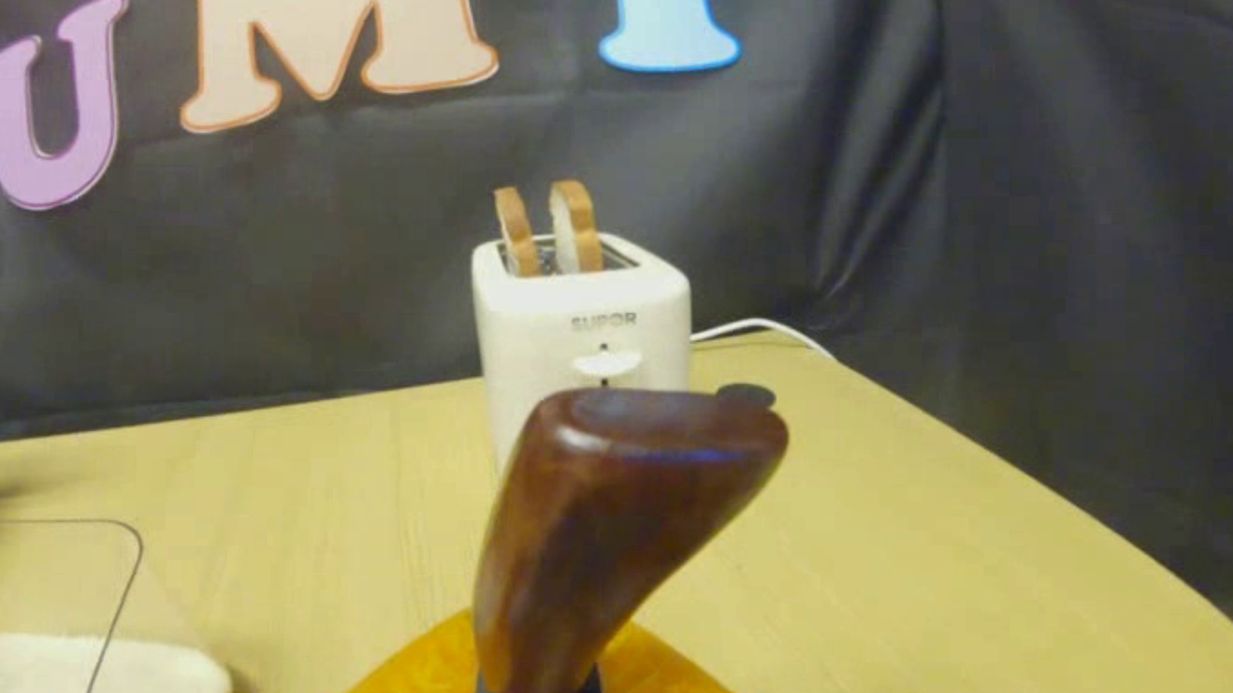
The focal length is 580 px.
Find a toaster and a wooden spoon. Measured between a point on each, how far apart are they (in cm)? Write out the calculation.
Toaster: at (581, 339), depth: about 29.4 cm
Wooden spoon: at (599, 539), depth: about 6.9 cm
Difference across the image: about 4.5 cm
Depth difference = 29.4 - 6.9 = 22.5 cm
Straight-line distance = sqrt(difference across the image^2 + depth difference^2) = sqrt(4.5^2 + 22.5^2) = 22.9 cm
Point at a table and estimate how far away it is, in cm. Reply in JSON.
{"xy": [981, 612], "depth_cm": 22.1}
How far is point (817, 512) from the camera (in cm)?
33.0
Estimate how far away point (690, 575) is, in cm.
29.2
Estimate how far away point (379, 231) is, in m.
0.583
